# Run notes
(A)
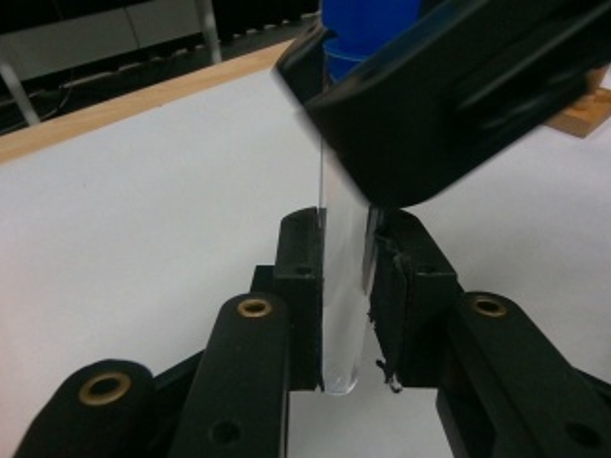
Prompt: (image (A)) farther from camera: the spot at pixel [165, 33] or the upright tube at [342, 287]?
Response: the spot at pixel [165, 33]

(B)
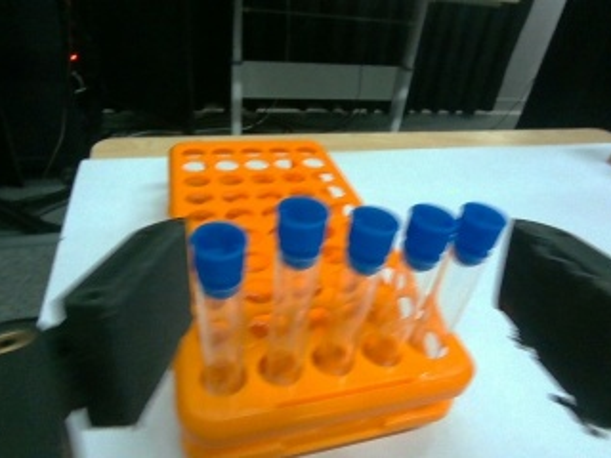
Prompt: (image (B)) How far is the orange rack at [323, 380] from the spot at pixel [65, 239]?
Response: ~8.9 in

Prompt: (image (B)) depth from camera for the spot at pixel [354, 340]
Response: ~6.3 in

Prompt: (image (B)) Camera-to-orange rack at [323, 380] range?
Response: ~6.5 in

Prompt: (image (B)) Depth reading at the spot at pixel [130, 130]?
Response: ~73.6 in

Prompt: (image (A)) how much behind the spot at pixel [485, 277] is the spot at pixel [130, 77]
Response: ~68.8 in

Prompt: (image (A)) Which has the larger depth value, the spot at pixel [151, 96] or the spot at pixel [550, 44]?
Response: the spot at pixel [151, 96]

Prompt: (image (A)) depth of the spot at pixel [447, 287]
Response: ~2.9 in

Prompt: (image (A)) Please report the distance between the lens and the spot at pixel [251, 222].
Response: ~10.6 in

